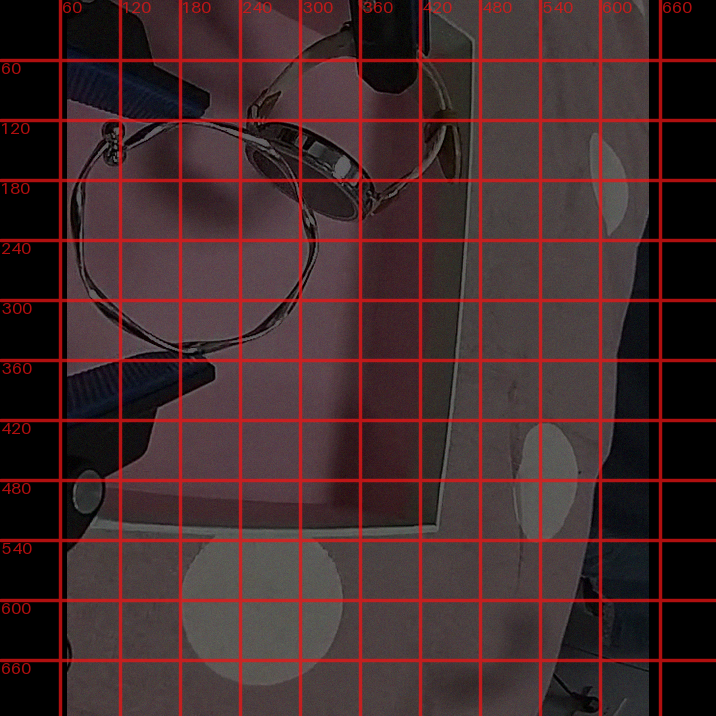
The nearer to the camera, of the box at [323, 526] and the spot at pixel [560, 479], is the box at [323, 526].
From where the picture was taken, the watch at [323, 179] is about 15 cm away.
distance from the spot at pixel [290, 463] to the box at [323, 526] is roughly 5 cm
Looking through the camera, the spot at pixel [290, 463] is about 22 cm away.
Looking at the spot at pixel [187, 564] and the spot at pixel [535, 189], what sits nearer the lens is the spot at pixel [187, 564].
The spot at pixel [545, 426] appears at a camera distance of 32 cm.
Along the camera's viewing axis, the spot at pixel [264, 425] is 21 cm out.
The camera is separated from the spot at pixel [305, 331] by 23 cm.
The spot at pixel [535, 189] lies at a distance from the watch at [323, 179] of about 20 cm.
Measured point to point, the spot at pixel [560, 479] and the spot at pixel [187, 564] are 23 cm apart.
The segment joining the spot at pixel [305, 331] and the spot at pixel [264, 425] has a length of 4 cm.
